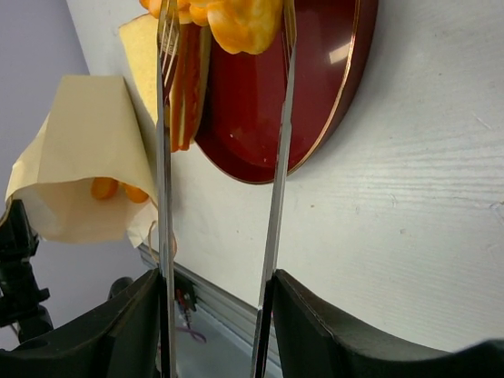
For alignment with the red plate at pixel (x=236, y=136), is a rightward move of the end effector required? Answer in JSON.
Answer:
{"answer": true}
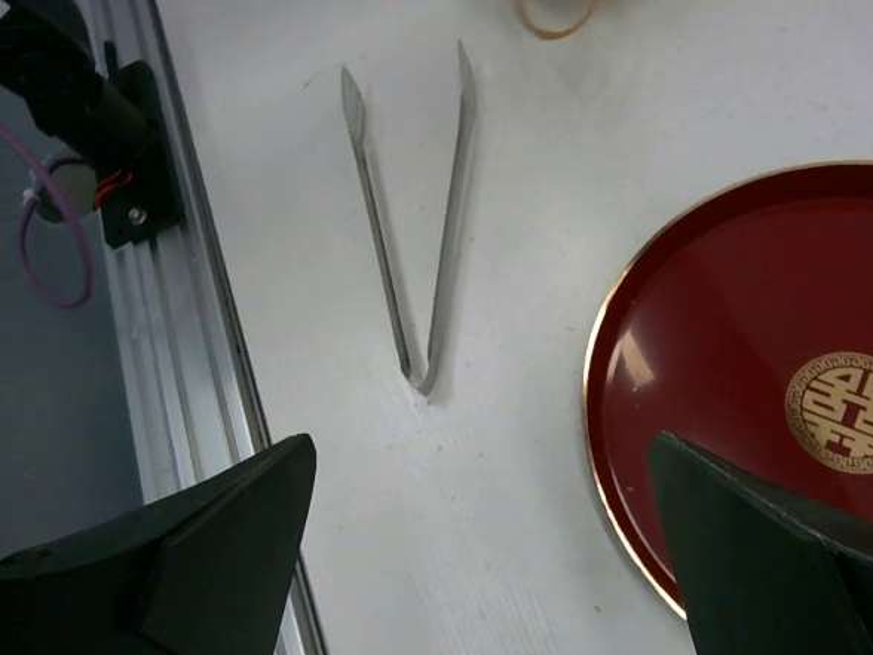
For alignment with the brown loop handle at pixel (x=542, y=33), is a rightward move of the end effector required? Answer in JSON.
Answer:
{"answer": true}
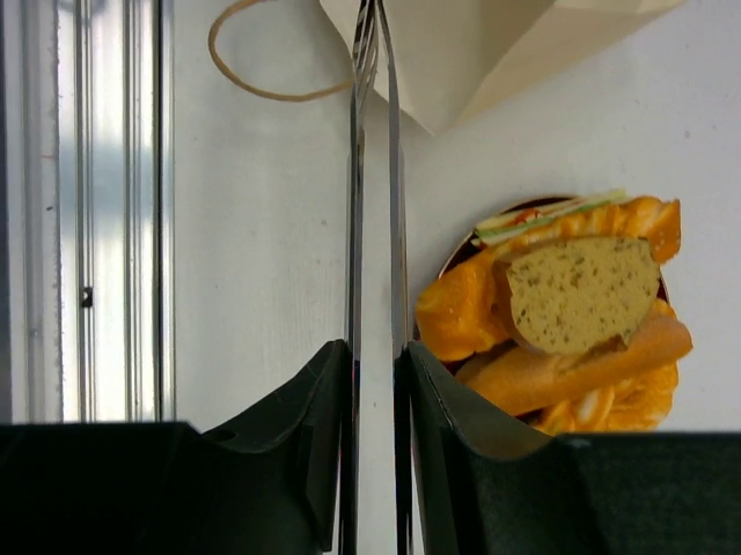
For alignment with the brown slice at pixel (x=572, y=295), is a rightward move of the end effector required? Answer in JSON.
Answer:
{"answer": true}
